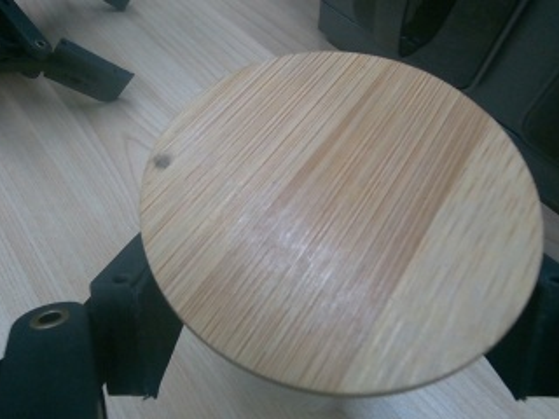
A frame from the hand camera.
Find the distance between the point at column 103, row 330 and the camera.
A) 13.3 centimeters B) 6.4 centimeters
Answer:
B
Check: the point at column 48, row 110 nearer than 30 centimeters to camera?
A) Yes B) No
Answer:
A
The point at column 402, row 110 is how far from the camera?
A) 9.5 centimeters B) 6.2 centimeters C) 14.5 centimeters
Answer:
B
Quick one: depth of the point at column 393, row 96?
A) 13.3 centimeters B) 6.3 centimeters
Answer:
B
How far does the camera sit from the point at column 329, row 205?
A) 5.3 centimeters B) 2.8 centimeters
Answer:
A
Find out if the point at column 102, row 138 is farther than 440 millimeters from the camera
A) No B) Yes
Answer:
A
